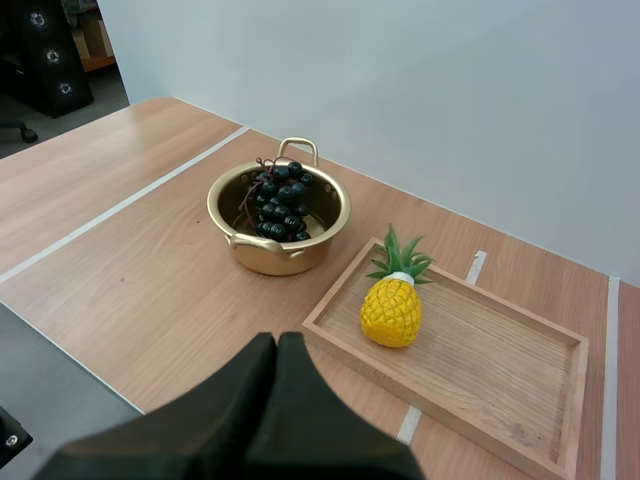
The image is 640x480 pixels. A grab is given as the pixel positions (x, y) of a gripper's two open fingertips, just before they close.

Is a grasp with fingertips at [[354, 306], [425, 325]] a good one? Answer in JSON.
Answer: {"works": true}

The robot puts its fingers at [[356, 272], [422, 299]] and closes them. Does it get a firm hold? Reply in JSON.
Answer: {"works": true}

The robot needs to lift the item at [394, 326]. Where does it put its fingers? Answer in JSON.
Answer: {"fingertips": [[359, 279], [420, 296]]}

